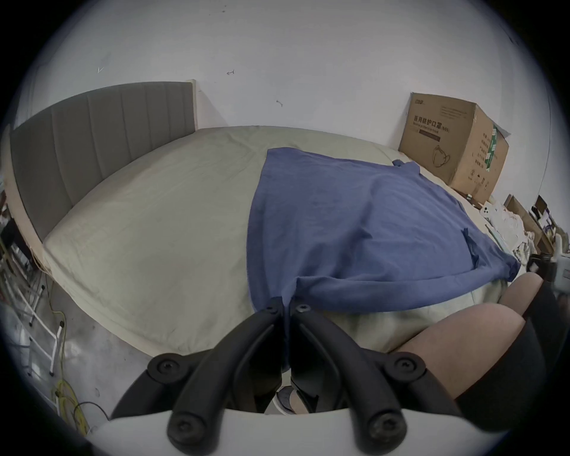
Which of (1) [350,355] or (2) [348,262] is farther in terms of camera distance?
(2) [348,262]

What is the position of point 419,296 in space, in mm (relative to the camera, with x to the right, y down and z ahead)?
(132, 67, 123)

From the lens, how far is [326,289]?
4.97 inches

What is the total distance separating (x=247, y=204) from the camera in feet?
0.841

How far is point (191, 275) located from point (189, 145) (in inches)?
24.23

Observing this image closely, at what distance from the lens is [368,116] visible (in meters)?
0.905

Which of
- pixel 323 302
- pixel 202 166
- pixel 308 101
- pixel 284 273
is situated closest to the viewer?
pixel 323 302

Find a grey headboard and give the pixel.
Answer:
[101,148]

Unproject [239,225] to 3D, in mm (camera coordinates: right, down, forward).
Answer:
(-60, -4, 220)

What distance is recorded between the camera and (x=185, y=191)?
0.916 ft

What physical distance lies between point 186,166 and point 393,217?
47.8 centimetres

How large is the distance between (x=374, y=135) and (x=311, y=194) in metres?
1.122

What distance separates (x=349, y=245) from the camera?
0.597 feet

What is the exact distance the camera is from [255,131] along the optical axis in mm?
769

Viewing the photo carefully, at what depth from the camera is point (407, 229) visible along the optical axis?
0.703ft

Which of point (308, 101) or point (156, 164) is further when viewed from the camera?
point (308, 101)

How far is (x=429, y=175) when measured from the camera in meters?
0.617

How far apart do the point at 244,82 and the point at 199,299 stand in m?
1.204
